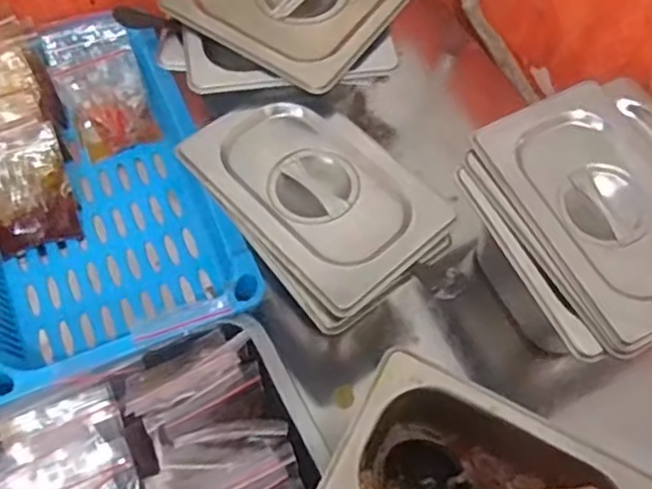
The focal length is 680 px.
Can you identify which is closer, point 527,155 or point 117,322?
point 527,155

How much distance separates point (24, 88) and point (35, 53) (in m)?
0.040

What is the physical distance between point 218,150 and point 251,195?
1.71 inches

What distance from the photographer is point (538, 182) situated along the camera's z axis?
1.534ft

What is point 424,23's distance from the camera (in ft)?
2.409

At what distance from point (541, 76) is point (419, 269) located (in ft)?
1.095

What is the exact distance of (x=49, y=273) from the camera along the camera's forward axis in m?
0.542

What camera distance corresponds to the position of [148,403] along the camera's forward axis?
422 millimetres

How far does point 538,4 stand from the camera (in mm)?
619

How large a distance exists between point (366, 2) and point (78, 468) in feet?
1.290

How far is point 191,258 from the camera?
55.2 cm

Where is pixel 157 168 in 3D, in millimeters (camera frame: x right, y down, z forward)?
(-145, -65, 585)

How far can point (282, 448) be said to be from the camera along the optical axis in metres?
0.422

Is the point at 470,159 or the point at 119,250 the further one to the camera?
the point at 119,250

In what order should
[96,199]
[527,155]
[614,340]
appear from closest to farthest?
[614,340], [527,155], [96,199]

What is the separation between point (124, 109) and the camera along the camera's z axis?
0.578 metres

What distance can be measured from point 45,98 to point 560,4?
1.494ft

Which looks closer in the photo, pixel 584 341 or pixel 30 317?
pixel 584 341

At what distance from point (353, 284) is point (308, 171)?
9.5 cm

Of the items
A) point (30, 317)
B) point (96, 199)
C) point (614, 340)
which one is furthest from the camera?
point (96, 199)

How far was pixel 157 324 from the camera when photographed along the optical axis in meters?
0.523

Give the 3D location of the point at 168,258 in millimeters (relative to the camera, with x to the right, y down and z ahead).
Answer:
(-127, 11, 552)

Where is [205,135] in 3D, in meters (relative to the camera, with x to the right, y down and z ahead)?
(-0.085, -0.077, 0.480)
